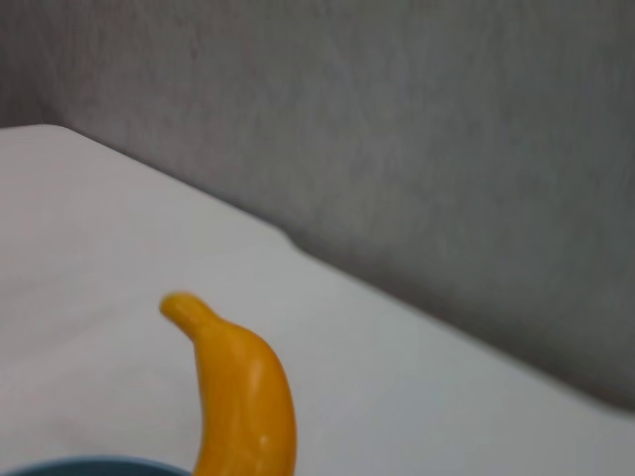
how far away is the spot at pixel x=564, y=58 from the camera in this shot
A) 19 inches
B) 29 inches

A) 19 inches

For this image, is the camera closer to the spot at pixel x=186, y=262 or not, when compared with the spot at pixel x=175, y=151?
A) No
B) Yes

B) Yes

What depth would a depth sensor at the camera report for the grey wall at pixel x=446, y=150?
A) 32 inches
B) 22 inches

B) 22 inches

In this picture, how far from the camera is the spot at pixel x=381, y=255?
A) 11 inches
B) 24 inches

B) 24 inches

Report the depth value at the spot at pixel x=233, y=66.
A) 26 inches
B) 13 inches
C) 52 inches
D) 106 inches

A) 26 inches

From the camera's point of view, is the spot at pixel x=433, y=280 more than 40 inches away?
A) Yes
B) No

B) No

